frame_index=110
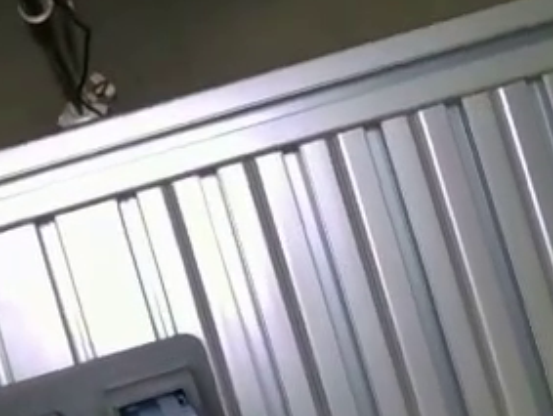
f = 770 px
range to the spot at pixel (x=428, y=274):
37.1 cm
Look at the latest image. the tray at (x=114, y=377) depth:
33.5 cm
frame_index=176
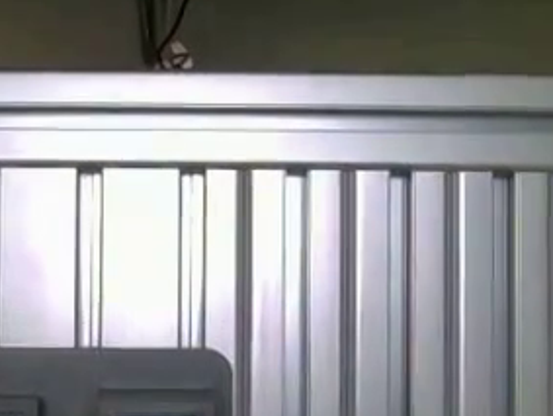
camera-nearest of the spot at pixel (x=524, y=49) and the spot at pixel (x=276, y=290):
the spot at pixel (x=276, y=290)
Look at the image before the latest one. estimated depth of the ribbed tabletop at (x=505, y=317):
37.3 cm
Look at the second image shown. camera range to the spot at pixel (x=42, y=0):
114.3 cm
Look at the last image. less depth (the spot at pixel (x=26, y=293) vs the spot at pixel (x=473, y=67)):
the spot at pixel (x=26, y=293)
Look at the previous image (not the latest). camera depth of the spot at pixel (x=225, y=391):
34.8 cm
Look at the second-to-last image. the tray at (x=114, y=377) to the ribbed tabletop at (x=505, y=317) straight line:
18.2 cm
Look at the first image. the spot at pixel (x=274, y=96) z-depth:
37.2 cm
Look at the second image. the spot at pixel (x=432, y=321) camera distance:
30.4 cm
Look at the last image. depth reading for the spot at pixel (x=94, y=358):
27.4 cm
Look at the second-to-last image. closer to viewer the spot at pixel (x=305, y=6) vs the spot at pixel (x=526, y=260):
the spot at pixel (x=526, y=260)
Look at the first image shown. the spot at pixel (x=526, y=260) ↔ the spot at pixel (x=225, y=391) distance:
15.3 cm
